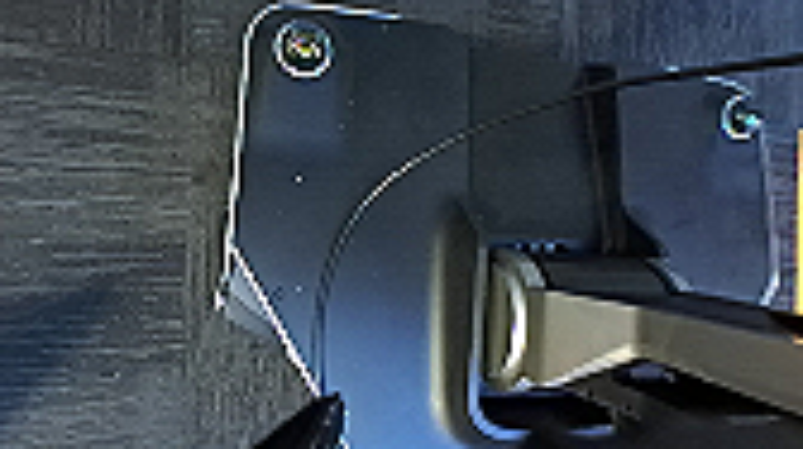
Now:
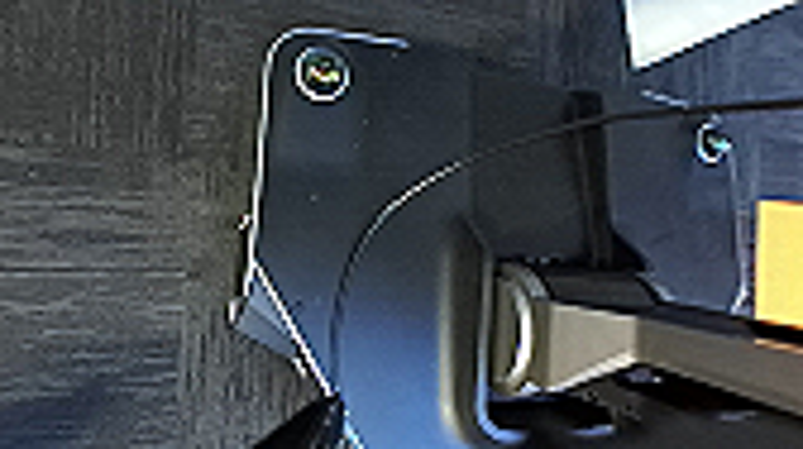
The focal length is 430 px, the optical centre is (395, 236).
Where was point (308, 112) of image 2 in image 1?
[289, 88]
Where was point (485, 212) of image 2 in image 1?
[484, 195]
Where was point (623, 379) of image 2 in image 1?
[625, 375]
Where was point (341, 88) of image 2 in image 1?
[325, 63]
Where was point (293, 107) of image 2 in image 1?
[274, 83]
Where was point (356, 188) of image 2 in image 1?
[341, 170]
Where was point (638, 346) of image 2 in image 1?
[638, 339]
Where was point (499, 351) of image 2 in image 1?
[494, 342]
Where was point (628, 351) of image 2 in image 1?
[628, 345]
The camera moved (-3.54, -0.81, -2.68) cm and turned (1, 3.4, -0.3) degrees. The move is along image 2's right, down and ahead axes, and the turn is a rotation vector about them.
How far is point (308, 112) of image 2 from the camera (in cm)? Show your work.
In image 1: (289, 88)
Lens distortion: small
Corrected for the turn = (289, 88) rotated by (-1, -3.4, 0.3) degrees = (263, 93)
Parallax in x = 263 - 308 = -45 px
Pixels from centre = 263 - 395 = -132 px
Depth = (focal length * move right - pixels from centre * move ahead) / parallax = (430 * (-3.54) - (-132) * (-2.68)) / (-45) = (-1522.2 - 353.76) / (-45) = -1875.96 / (-45) = 41.7 cm
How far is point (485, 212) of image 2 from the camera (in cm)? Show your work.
In image 1: (484, 195)
Lens distortion: small
Corrected for the turn = (484, 195) rotated by (-1, -3.4, 0.3) degrees = (458, 203)
Parallax in x = 458 - 485 = -27 px
Pixels from centre = 458 - 395 = 63 px
Depth = (focal length * move right - pixels from centre * move ahead) / parallax = (430 * (-3.54) - 63 * (-2.68)) / (-27) = (-1522.2 - (-168.84)) / (-27) = -1353.36 / (-27) = 50.1 cm
